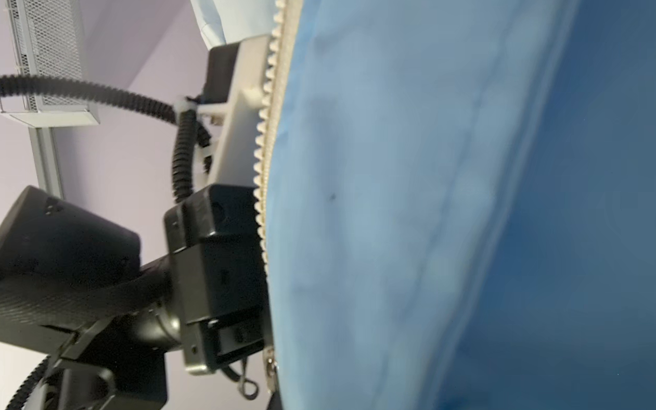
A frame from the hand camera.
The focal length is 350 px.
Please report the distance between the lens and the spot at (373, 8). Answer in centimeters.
5.4 cm
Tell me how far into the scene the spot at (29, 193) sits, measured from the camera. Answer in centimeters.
14.8 cm
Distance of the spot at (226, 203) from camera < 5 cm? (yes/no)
No
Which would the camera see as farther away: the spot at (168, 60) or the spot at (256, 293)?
The spot at (168, 60)
